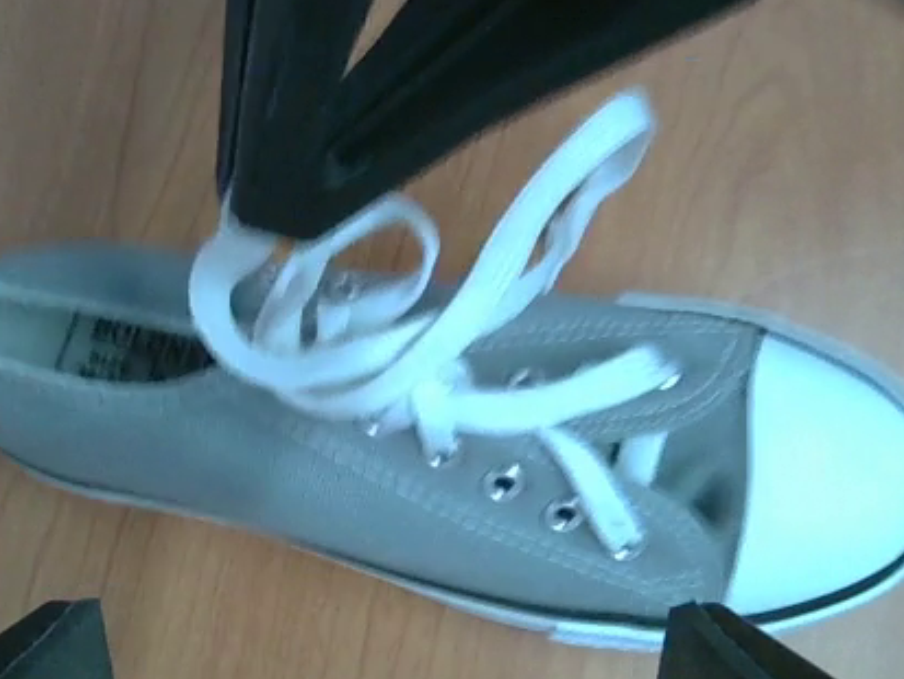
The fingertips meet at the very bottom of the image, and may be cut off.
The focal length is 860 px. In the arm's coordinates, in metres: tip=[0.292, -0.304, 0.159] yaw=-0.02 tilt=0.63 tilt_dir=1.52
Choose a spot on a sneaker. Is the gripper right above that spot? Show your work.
Sneaker: at (570, 467)
Where the gripper would land: (377, 580)
Error right in the picture ~ 0.042 m
Error up in the picture ~ 0.026 m
Picture right, in the arm's axes = (cos(yaw), sin(yaw)) = (cos(-0.02), sin(-0.02)) = (1.000, -0.020)
Picture up, in the arm's axes = (-sin(yaw), cos(yaw)) = (0.020, 1.000)
Move = error right * picture right + error up * picture up = 0.042 * (1.000, -0.020) + 0.026 * (0.020, 1.000) = (0.043, 0.025) m
Target = tip + move = (0.292, -0.304) + (0.043, 0.025) = (0.335, -0.279) m
Length of the move = sqrt(0.043**2 + 0.025**2) = 0.050 m
Lined up (within 0.02 m)? 0.050 >= 0.02, so no
